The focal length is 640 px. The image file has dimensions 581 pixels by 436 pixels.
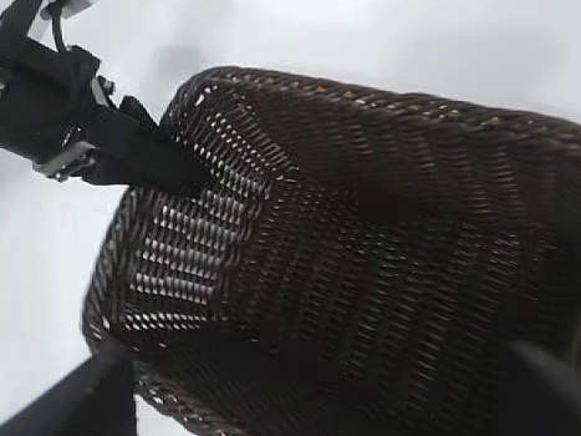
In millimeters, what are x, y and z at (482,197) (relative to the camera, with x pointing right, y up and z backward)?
(100, 11, -333)

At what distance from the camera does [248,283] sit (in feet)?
1.47

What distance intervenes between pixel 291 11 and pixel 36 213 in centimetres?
30.7

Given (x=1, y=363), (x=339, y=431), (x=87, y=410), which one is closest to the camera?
(x=87, y=410)

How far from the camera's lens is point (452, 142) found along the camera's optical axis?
29.1 centimetres

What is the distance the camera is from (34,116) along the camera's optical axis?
0.36 meters

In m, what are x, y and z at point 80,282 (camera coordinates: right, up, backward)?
(-0.180, -0.055, -0.551)

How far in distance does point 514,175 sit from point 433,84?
0.17 m

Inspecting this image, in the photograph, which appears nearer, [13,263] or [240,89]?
[240,89]

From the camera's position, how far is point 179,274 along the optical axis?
0.44 metres

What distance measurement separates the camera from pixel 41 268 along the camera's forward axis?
58.3 centimetres

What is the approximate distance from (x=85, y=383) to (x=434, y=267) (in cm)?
30.5

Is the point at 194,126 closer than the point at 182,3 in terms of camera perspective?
Yes

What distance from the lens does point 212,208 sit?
0.45m

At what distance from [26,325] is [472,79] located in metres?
0.42

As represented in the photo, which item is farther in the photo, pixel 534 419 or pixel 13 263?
pixel 13 263

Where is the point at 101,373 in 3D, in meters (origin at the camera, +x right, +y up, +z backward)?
(-0.031, -0.025, -0.106)

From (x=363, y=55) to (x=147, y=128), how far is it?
182 mm

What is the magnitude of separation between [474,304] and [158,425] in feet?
0.77

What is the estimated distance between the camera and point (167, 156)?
16.00 inches

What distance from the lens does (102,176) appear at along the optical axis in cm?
38.6

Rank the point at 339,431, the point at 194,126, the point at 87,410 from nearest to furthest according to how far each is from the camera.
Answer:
the point at 87,410, the point at 339,431, the point at 194,126

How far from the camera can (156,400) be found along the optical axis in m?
0.34
